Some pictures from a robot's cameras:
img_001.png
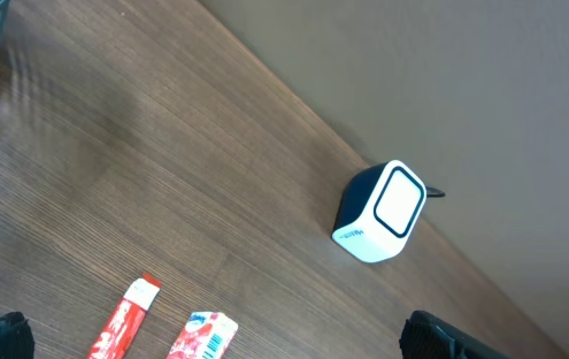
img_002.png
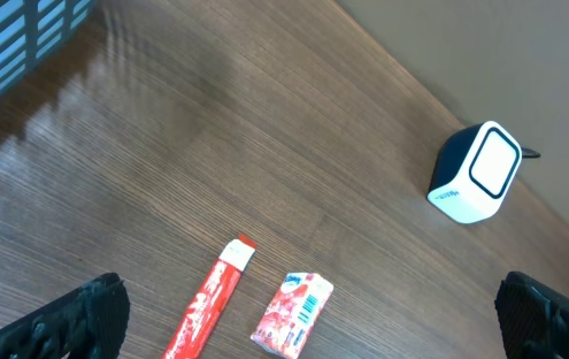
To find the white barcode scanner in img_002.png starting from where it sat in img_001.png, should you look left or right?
right
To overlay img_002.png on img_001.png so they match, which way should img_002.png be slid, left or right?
left
